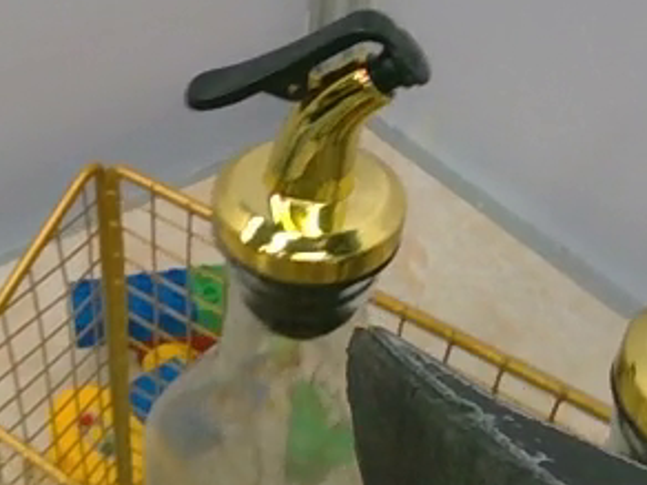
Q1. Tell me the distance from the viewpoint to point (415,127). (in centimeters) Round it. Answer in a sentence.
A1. Measured from the camera, point (415,127) is 70 cm away.

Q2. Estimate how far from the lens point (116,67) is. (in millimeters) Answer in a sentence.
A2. The camera sees point (116,67) at a depth of 608 mm.

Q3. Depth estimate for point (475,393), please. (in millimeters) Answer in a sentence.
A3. From the viewpoint of this photo, point (475,393) is 122 mm away.

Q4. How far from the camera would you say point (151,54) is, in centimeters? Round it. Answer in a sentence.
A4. The camera sees point (151,54) at a depth of 62 cm.

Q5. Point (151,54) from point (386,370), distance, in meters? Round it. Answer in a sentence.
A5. The straight-line distance between point (151,54) and point (386,370) is 0.52 m.

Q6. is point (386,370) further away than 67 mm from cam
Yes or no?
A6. yes

